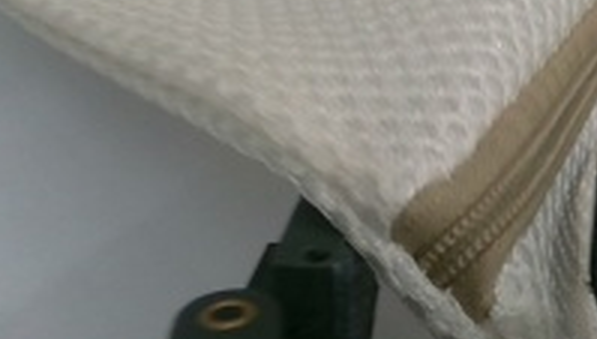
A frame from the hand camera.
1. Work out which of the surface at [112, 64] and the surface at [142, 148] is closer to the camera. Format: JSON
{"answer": "surface at [112, 64]"}
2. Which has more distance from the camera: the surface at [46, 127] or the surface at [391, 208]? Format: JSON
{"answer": "surface at [46, 127]"}
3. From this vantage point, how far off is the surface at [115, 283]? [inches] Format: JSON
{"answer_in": 4.7}
